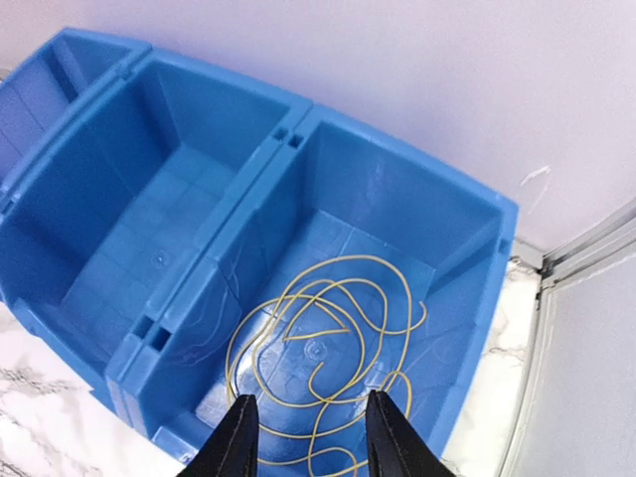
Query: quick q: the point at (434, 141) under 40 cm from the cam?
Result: yes
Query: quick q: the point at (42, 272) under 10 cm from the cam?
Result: no
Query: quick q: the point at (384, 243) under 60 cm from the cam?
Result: yes
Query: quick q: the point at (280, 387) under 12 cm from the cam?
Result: no
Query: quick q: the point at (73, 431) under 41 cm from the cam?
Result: yes
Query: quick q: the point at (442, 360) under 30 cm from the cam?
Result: yes
